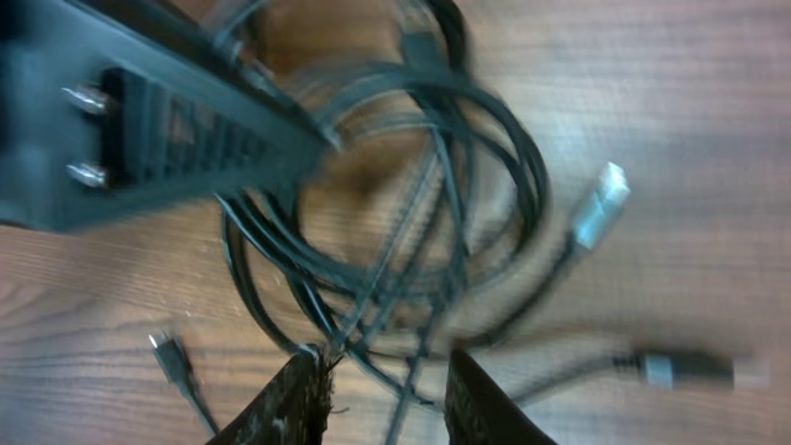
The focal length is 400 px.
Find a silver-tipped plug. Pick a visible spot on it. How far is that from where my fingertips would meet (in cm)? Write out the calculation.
Where the fingertips would meet: pixel (391, 368), depth ≈ 9.5 cm
Silver-tipped plug: pixel (600, 209), depth ≈ 16.5 cm
Ahead = object depth − fingertip depth = 16.5 − 9.5 = 7.0 cm
Right of the fingertips ≈ 8.6 cm
Down from the fingertips ≈ -3.9 cm
Straight-line distance = √(ahead² + right² + down²) = √(7.0² + 8.6² + (-3.9)²) = 11.8 cm
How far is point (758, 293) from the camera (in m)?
0.148
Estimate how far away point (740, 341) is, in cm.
15.0
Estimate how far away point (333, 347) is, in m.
0.208
